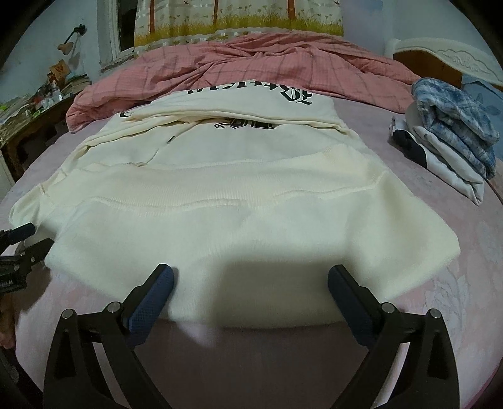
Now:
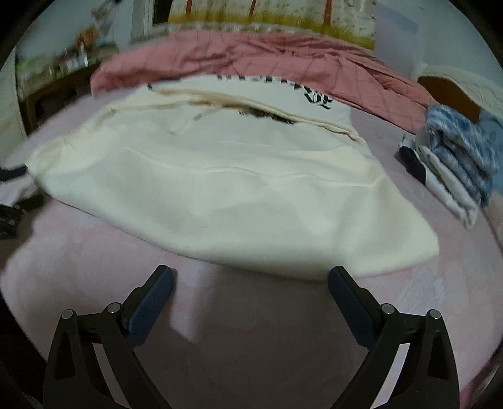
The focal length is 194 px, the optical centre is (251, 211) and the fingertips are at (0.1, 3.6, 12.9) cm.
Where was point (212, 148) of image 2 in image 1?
[185, 177]
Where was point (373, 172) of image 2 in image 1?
[373, 169]
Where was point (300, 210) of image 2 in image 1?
[298, 239]
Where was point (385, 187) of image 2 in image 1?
[390, 186]
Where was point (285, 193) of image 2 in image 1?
[279, 221]
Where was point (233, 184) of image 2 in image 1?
[213, 224]
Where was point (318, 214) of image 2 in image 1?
[321, 239]
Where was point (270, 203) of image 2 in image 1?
[260, 238]
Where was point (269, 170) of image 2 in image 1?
[255, 193]
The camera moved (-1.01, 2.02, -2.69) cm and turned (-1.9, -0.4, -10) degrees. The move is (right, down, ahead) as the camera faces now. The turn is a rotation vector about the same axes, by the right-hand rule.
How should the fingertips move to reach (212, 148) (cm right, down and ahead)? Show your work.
Match in image 1: (185, 177)
Lens distortion: small
Corrected for the turn = (185, 177) rotated by (1.9, 0.4, 10) degrees = (194, 160)
Parallax in x = 194 − 212 = -18 px
Pixels from centre = 194 − 251 = -57 px
Depth = (focal length × move right − pixels from centre × move ahead) ÷ parallax = (194 × (-1.01) − (-57) × (-2.69)) ÷ (-18) = (-195.94 − 153.33) ÷ (-18) = -349.27 ÷ (-18) = 19.4 cm
Right of the camera ≈ -4.0 cm
Down from the camera ≈ -6.6 cm
From the fingertips = (right, down, depth) − fingertips = (-4.0, -6.6, 19.4) − (0.1, 3.6, 12.9) = (-4.1, -10.2, 6.5) cm
Would closing now pinch that exact spot? no
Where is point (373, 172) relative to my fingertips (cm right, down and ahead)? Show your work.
Match in image 1: (373, 169)
Lens distortion: too large to triangulate
Depth by eye ≈ 19.2 cm
Right of the camera ≈ 14.5 cm
Down from the camera ≈ -4.7 cm
From the fingertips = (right, down, depth) − fingertips = (14.5, -4.7, 19.2) − (0.1, 3.6, 12.9) = (14.4, -8.3, 6.3) cm
Would closing now pinch that exact spot? no
